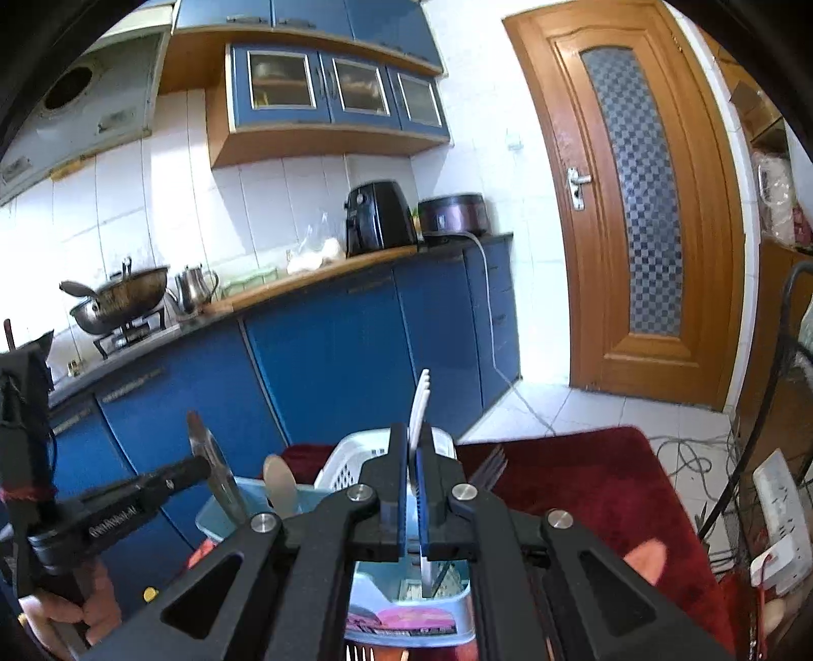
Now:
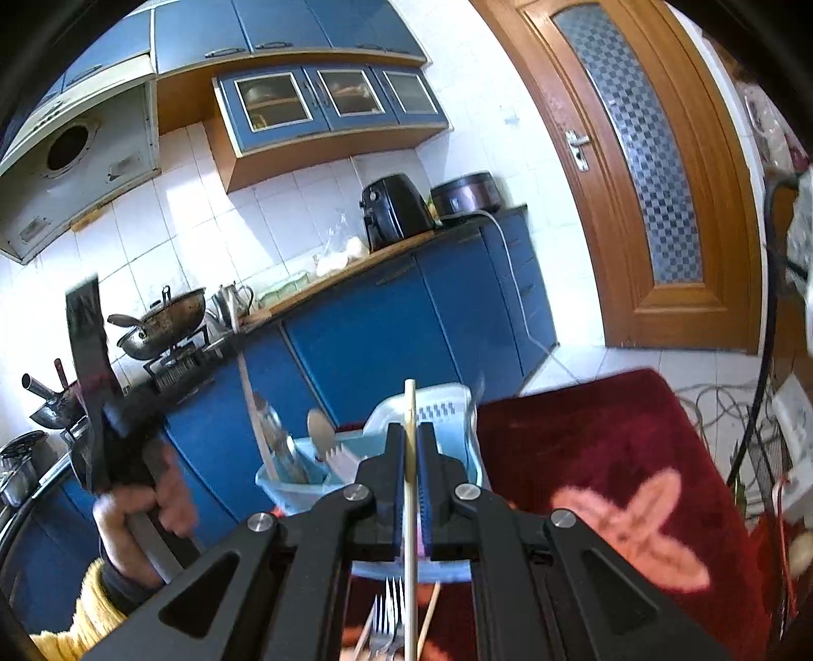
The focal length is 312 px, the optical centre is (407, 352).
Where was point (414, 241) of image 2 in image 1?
[394, 253]
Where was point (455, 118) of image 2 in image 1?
[457, 134]
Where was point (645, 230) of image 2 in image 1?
[629, 277]
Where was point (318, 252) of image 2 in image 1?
[293, 248]
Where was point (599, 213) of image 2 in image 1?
[585, 254]
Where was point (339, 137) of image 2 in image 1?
[337, 131]
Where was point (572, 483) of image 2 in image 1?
hidden
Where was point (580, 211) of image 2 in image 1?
[566, 249]
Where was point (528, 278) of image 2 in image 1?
[501, 308]
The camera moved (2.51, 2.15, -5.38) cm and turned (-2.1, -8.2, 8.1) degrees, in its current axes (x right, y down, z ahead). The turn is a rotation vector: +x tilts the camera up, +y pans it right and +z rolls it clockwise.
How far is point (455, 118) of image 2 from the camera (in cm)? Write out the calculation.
In image 1: (457, 134)
Lens distortion: too large to triangulate
Depth by eye ≈ 128.1 cm
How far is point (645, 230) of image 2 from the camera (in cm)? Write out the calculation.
In image 1: (629, 277)
Lens distortion: too large to triangulate
Depth by eye ≈ 93.6 cm
